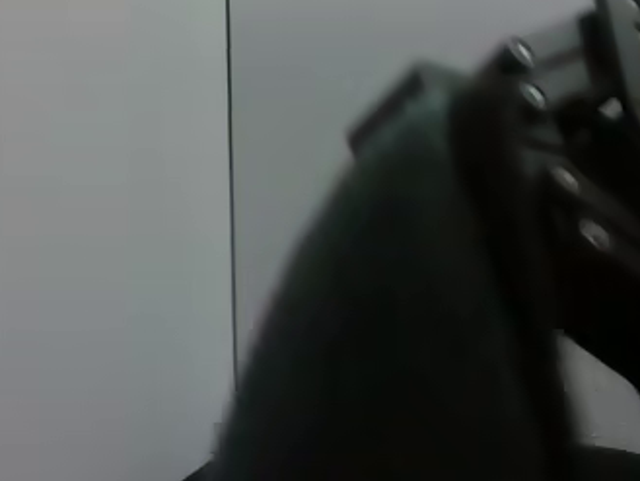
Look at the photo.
1. Which is the far one, the point at (x=493, y=36) or the point at (x=41, y=98)? Reply in plain English.
Of the point at (x=493, y=36) and the point at (x=41, y=98), the more distant from the viewpoint is the point at (x=493, y=36).
2. please estimate depth for the point at (x=84, y=355)
Reply in plain English.
The image puts the point at (x=84, y=355) at a depth of 0.766 m.
3. I need to know: is the point at (x=55, y=443) over 0.3 m from the camera?
yes
4. Let me know the depth of the point at (x=125, y=111). Reply in plain English.
The depth at the point at (x=125, y=111) is 0.780 m.
